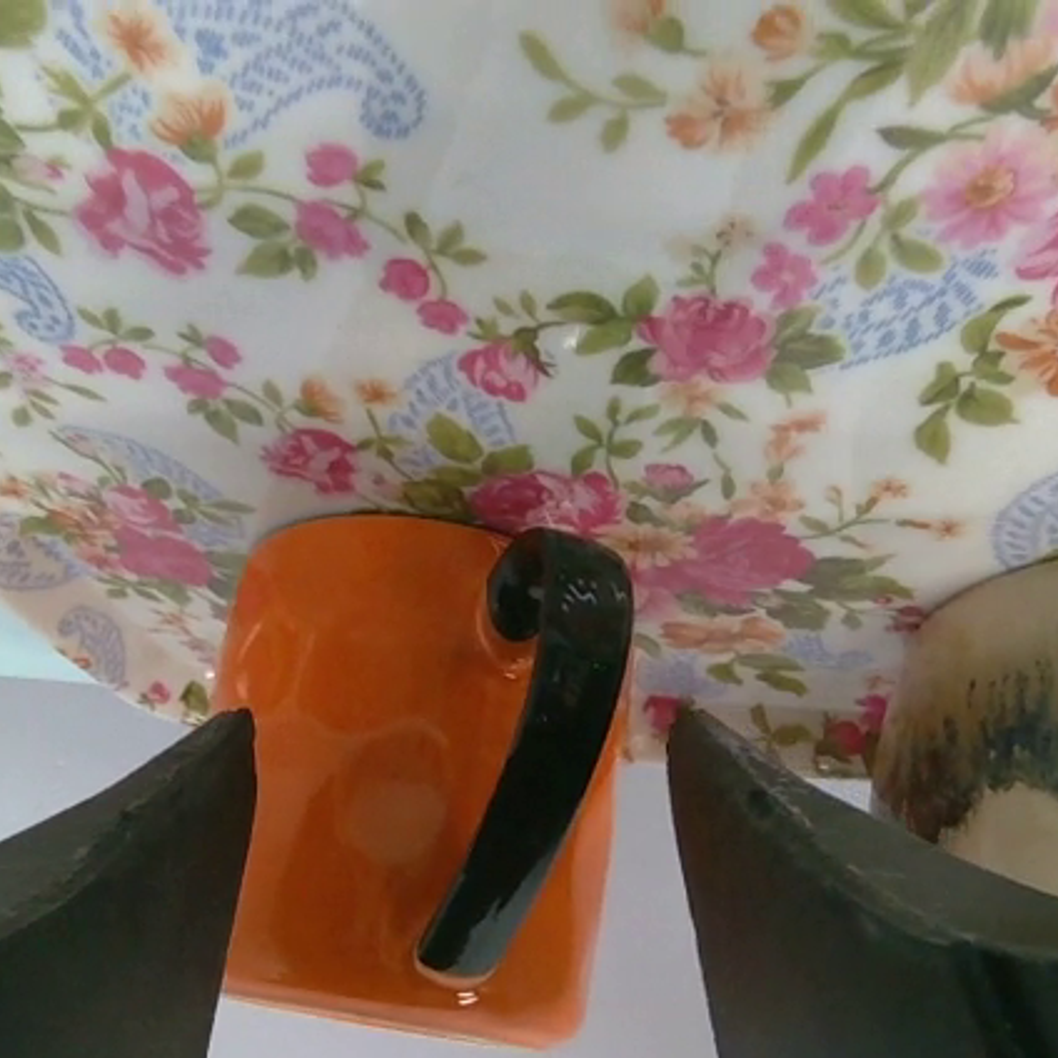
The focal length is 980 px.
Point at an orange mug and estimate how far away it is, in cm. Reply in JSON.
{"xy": [425, 667], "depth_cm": 16.8}
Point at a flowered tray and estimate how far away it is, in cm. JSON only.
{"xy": [852, 310], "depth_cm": 12.2}
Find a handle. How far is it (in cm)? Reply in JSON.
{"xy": [557, 587], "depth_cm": 13.0}
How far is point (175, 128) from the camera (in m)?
0.113
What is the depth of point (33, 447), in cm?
18.3
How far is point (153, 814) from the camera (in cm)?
10.1
